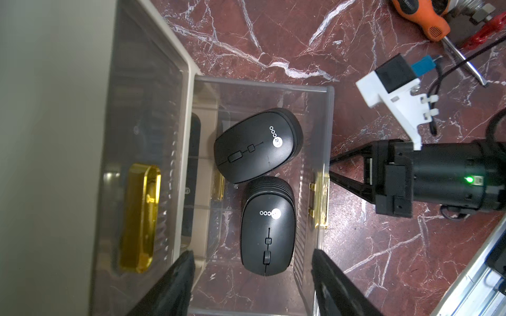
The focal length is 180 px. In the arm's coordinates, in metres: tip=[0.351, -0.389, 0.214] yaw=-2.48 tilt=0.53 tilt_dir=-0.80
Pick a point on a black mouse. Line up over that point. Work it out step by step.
Black mouse: pixel (267, 222)
Spot straight below the gripper: (257, 216)
Gap right in the image ≈ 0.010 m
Gap up in the image ≈ -0.005 m
Image right, in the arm's axes = (cos(yaw), sin(yaw)) = (cos(-2.48), sin(-2.48)) = (-0.789, -0.614)
Image up, in the arm's axes = (-sin(yaw), cos(yaw)) = (0.614, -0.789)
Move = gap right × image right + gap up × image up = 0.010 × (-0.789, -0.614) + (-0.005) × (0.614, -0.789) = (-0.011, -0.002) m
New position = tip + move = (0.351, -0.389) + (-0.011, -0.002) = (0.340, -0.391) m
Distance to move = √((-0.011)² + (-0.002)²) = 0.011 m
Lined up already (within 0.02 m)? 0.011 < 0.02, so yes
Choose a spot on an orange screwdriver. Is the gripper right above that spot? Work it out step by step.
Orange screwdriver: pixel (420, 13)
Spot straight below the gripper: (257, 216)
Gap right in the image ≈ 0.238 m
Gap up in the image ≈ 0.256 m
Image right, in the arm's axes = (cos(yaw), sin(yaw)) = (cos(-2.48), sin(-2.48)) = (-0.789, -0.614)
Image up, in the arm's axes = (-sin(yaw), cos(yaw)) = (0.614, -0.789)
Move = gap right × image right + gap up × image up = 0.238 × (-0.789, -0.614) + 0.256 × (0.614, -0.789) = (-0.031, -0.348) m
New position = tip + move = (0.351, -0.389) + (-0.031, -0.348) = (0.320, -0.737) m
Distance to move = √((-0.031)² + (-0.348)²) = 0.349 m
Lined up (within 0.02 m)? 0.349 ≥ 0.02, so no
